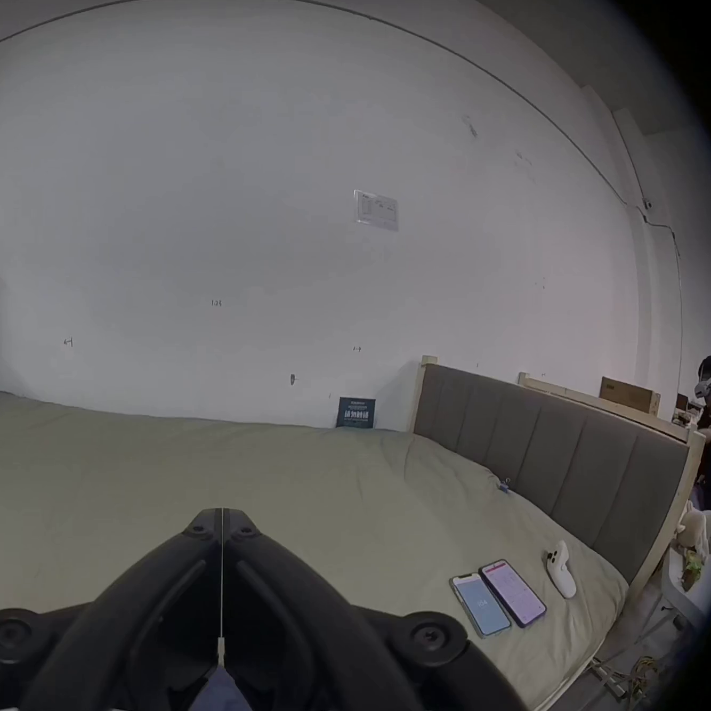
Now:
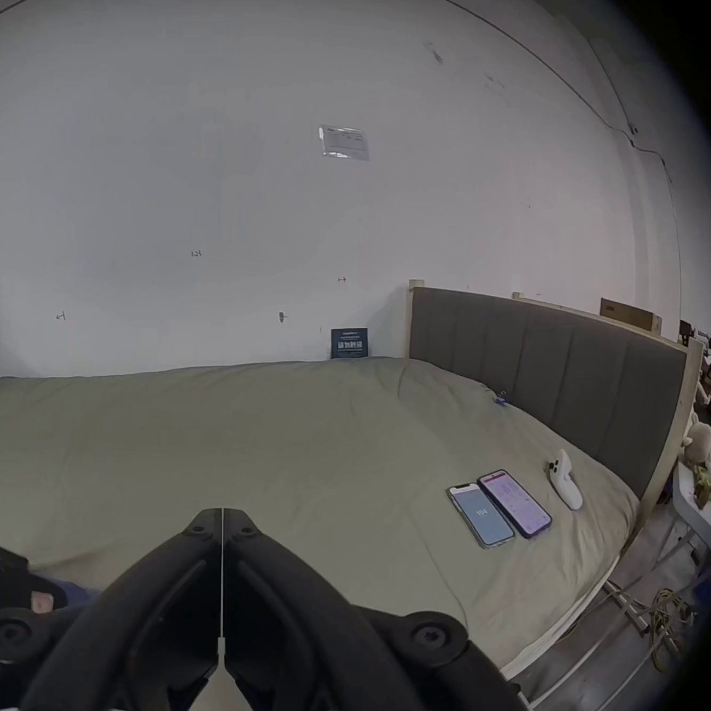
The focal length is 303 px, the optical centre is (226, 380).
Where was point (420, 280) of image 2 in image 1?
[433, 356]
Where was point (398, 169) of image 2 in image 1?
[425, 242]
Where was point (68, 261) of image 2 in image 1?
[85, 287]
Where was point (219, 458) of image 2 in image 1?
hidden
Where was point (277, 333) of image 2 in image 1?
[285, 395]
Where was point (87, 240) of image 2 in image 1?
[108, 269]
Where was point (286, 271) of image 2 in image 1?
[303, 334]
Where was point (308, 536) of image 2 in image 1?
hidden
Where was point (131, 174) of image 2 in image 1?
[164, 210]
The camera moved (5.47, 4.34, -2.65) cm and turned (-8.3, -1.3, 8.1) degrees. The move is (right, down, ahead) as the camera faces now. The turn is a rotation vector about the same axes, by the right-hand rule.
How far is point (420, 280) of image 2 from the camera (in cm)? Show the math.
In image 1: (433, 356)
Lens distortion: too large to triangulate
Depth by eye ~ 113.2 cm
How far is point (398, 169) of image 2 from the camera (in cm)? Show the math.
In image 1: (425, 242)
Lens distortion: too large to triangulate
Depth by eye ~ 101.5 cm
